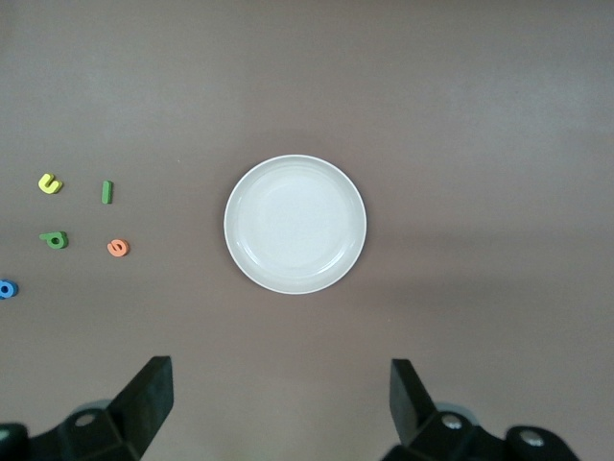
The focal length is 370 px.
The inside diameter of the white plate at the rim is 18.7 centimetres.
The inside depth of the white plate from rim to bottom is 1.9 centimetres.
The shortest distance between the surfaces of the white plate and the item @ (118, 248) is 14.5 centimetres.
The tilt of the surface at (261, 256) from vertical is 78 deg.
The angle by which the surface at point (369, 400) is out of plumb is 90 deg.
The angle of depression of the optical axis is 78 deg.
